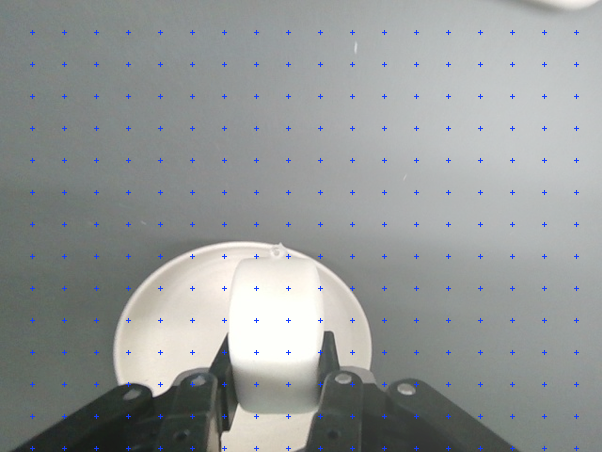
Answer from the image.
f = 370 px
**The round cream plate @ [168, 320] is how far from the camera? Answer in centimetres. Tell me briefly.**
Roughly 30.1cm.

